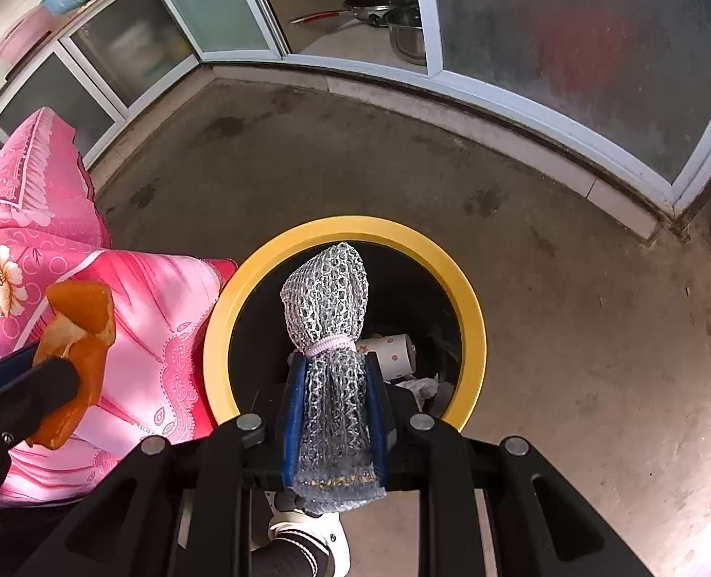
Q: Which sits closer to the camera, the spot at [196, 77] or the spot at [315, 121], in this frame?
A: The spot at [315, 121].
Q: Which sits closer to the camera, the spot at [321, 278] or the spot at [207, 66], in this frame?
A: The spot at [321, 278].
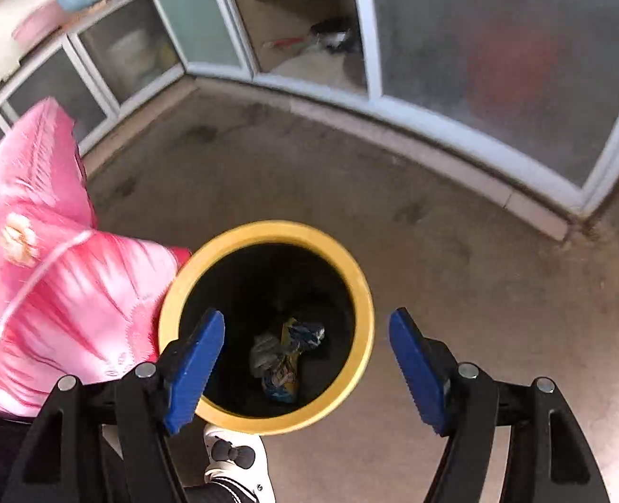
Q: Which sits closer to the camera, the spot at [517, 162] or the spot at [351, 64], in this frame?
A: The spot at [517, 162].
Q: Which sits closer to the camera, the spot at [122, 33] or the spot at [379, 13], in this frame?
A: The spot at [379, 13].
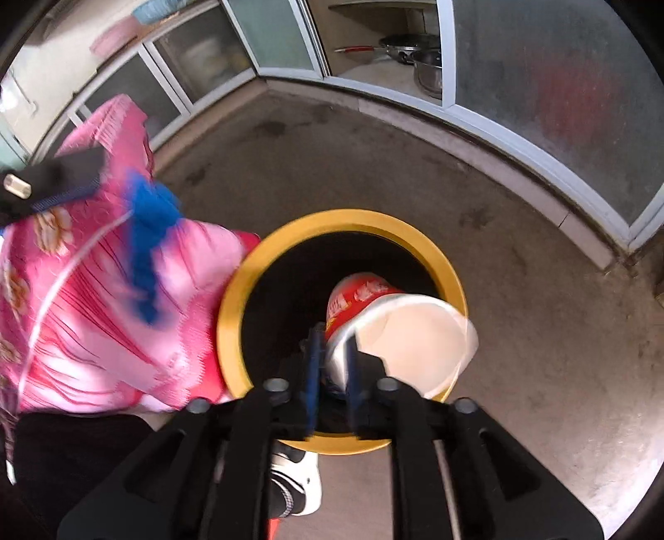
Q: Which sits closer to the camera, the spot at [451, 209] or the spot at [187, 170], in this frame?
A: The spot at [451, 209].
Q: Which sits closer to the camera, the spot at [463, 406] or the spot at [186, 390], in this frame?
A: The spot at [463, 406].
